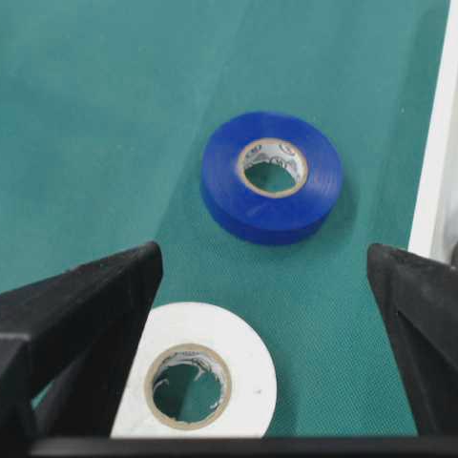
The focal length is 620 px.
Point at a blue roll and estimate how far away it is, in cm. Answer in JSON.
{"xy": [258, 215], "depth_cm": 30.5}
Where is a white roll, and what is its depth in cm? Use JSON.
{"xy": [197, 334], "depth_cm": 27.4}
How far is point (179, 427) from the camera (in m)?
0.26
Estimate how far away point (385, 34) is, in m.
0.41
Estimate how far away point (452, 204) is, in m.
0.35
